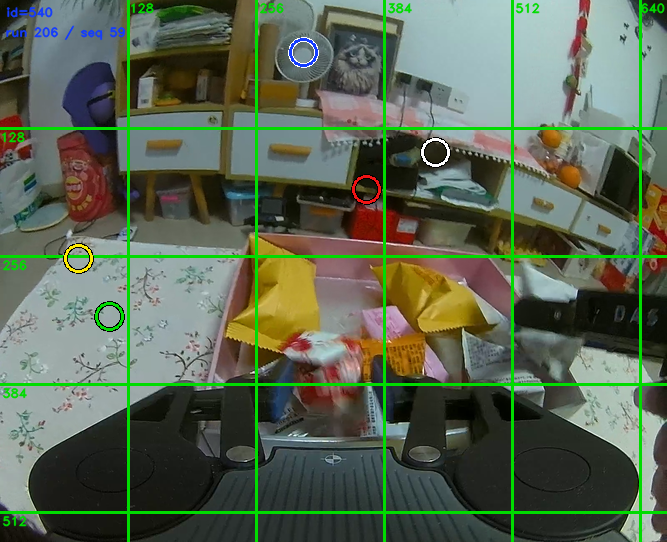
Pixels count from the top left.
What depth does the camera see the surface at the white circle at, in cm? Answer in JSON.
{"estimate_cm": 93.7}
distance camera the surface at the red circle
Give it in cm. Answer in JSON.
{"estimate_cm": 94.7}
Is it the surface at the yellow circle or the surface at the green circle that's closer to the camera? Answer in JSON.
{"estimate": "surface at the green circle"}
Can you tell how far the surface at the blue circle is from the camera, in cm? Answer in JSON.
{"estimate_cm": 75.9}
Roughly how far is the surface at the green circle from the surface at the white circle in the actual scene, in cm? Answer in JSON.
{"estimate_cm": 101.5}
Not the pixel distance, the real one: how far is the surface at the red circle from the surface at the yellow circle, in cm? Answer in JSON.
{"estimate_cm": 83.2}
